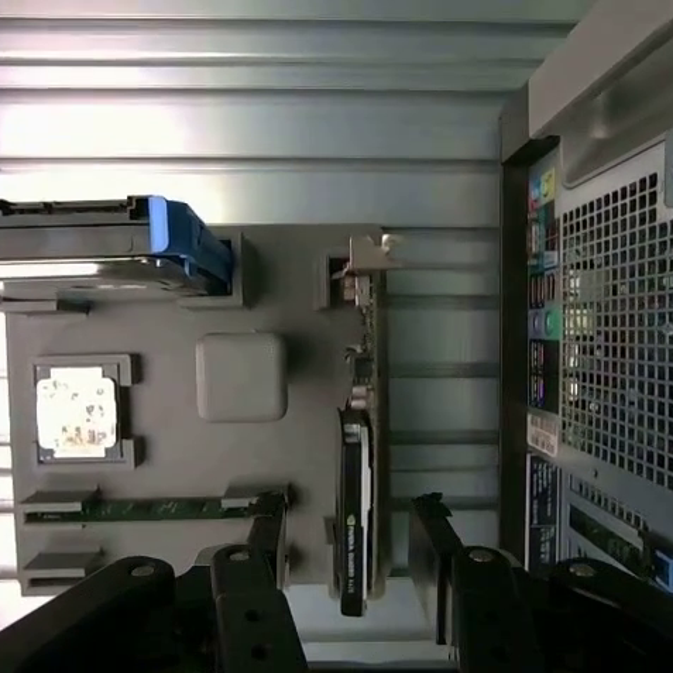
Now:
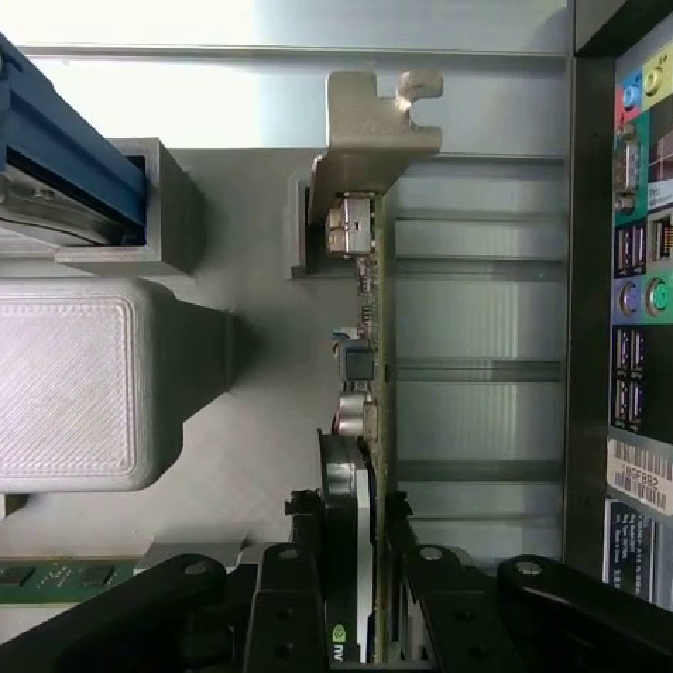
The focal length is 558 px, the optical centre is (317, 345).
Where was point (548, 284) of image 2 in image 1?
[489, 311]
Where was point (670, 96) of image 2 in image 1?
[553, 200]
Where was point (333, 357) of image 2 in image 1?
[346, 362]
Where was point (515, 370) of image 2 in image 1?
[468, 369]
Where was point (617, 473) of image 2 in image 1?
[533, 436]
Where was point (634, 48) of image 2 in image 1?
[537, 163]
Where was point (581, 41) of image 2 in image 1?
[505, 156]
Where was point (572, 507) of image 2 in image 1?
[505, 459]
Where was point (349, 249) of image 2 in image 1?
[357, 303]
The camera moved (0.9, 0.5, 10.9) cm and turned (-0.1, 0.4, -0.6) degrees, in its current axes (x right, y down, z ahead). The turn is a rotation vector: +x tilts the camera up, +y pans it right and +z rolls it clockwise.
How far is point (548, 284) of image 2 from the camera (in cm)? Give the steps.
Match in image 1: (489, 311)
Lens distortion: small
With the camera's turn undone = (489, 311) rotated by (0.1, -0.4, 0.6) degrees = (485, 312)
Parallax in x = 485 - 548 = -63 px
Pixels from centre = 485 - 317 = 168 px
Depth = (focal length * move right - pixels from centre * move ahead) / parallax = (558 * 0.9 - 168 * 10.9) / (-63) = (502.2 - 1831.2) / (-63) = -1329 / (-63) = 21.1 cm
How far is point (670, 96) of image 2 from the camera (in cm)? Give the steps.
Match in image 1: (553, 200)
Lens distortion: small
With the camera's turn undone = (553, 200) rotated by (0.1, -0.4, 0.6) degrees = (550, 202)
Parallax in x = 550 - 670 = -120 px
Pixels from centre = 550 - 317 = 233 px
Depth = (focal length * move right - pixels from centre * move ahead) / parallax = (558 * 0.9 - 233 * 10.9) / (-120) = (502.2 - 2539.7) / (-120) = -2037.5 / (-120) = 17.0 cm
